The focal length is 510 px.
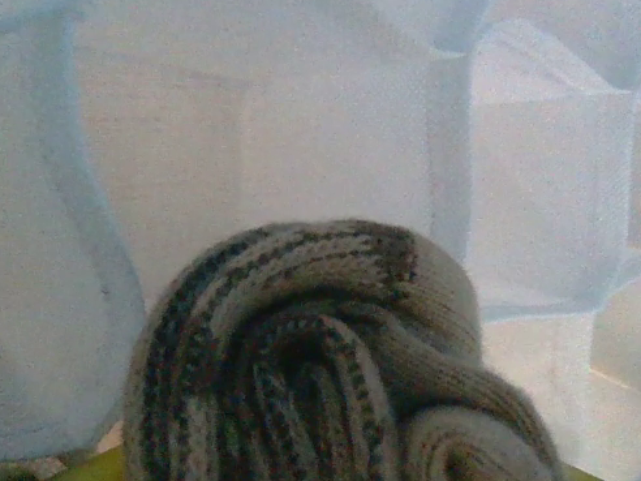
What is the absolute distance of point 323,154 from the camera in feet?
0.56

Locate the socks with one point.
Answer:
[302,393]

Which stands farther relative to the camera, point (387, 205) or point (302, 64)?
point (387, 205)

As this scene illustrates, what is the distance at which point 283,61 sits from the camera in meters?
0.16

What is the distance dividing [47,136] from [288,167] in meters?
0.07

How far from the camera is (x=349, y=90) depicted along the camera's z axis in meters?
0.18

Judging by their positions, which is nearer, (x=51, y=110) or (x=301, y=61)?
(x=51, y=110)

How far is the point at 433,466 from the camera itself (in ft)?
0.20

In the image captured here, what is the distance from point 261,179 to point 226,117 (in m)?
0.02

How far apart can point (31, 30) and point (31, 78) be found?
11mm

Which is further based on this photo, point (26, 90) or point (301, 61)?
point (301, 61)

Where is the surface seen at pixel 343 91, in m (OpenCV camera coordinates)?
(0.008, -0.051, 0.175)

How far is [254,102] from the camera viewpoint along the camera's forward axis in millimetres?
156

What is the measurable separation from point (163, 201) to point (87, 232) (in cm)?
2.5

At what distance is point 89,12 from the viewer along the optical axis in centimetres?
12.4

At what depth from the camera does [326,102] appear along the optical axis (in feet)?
0.56

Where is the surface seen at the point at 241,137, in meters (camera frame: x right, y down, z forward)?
(-0.024, -0.031, 0.155)

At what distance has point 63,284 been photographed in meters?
0.12
